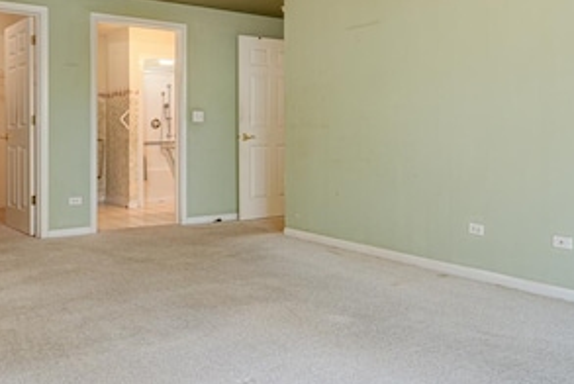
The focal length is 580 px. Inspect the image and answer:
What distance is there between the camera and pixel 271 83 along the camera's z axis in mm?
7025

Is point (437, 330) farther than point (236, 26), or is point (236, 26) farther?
point (236, 26)

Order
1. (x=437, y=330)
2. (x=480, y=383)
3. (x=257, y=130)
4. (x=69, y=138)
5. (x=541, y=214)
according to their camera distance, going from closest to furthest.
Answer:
(x=480, y=383) < (x=437, y=330) < (x=541, y=214) < (x=69, y=138) < (x=257, y=130)

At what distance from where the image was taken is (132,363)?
107 inches

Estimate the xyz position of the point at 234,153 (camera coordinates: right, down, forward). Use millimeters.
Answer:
(-619, -483, 6930)

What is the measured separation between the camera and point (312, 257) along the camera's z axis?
4907 millimetres

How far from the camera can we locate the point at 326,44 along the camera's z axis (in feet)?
17.4

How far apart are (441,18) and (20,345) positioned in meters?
3.43

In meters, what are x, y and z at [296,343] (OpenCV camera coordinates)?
(0.06, 0.73, 2.92)

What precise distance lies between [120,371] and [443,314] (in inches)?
70.3

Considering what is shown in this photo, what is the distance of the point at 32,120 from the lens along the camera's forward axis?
19.1 ft

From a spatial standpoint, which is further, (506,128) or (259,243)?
(259,243)

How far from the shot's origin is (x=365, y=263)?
468 centimetres

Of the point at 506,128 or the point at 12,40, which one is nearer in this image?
the point at 506,128

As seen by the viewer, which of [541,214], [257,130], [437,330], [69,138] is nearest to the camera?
[437,330]

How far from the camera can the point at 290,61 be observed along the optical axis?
5.77 meters

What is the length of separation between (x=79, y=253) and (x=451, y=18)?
362cm

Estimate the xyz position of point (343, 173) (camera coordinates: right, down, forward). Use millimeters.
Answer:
(528, -186, 5232)

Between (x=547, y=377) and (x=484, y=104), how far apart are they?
6.67 ft

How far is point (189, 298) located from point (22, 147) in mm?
3365

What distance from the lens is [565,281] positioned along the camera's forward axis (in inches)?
142

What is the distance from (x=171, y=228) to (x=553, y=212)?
405cm

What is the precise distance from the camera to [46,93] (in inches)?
226
